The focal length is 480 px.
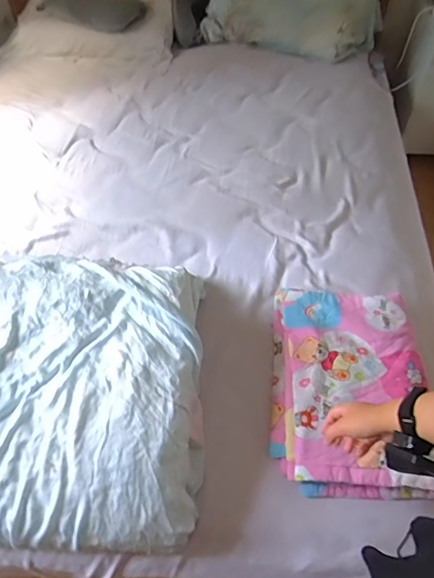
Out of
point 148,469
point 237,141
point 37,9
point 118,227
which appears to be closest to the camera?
point 148,469

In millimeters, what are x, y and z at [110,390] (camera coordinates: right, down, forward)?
(-195, 185, 899)

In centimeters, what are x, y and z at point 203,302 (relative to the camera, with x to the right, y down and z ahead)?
(-3.5, 3.2, 120.6)

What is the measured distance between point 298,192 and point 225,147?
0.326 metres

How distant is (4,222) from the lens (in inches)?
53.63

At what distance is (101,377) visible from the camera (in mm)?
910

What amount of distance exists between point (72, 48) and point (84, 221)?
2.968 feet

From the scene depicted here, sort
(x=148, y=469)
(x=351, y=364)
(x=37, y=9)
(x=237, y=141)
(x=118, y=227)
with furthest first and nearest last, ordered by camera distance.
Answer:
1. (x=37, y=9)
2. (x=237, y=141)
3. (x=118, y=227)
4. (x=351, y=364)
5. (x=148, y=469)

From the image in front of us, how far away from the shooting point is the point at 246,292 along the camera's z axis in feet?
4.033

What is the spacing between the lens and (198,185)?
1.456m

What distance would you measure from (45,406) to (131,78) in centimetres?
139.3

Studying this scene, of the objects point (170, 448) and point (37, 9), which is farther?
point (37, 9)

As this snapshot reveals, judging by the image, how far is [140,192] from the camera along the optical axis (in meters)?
1.459

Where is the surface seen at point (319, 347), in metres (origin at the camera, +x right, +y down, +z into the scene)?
(0.233, 0.131, 1.081)

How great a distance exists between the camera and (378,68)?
76.74 inches

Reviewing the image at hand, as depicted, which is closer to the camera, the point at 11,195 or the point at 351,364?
the point at 351,364

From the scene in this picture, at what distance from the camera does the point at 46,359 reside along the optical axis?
919mm

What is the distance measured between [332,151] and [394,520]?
3.531ft

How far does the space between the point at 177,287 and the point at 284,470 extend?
429mm

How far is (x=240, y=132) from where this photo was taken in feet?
5.333

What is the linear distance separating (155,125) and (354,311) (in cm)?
102.5

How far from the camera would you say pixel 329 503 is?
0.970 meters

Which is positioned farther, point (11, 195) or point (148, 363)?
point (11, 195)
